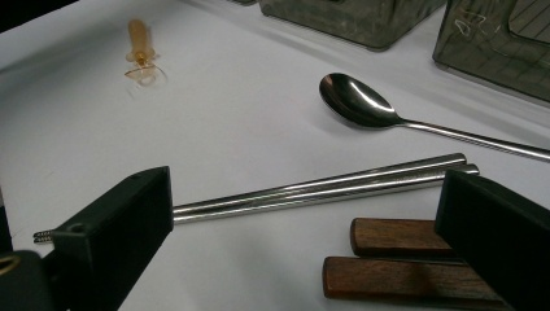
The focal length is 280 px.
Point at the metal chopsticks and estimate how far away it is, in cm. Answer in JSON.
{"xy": [324, 188], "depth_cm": 14.5}
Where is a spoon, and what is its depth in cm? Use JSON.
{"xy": [353, 99], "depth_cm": 16.6}
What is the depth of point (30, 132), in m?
0.24
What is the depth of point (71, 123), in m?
0.24
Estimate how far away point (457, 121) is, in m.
0.16
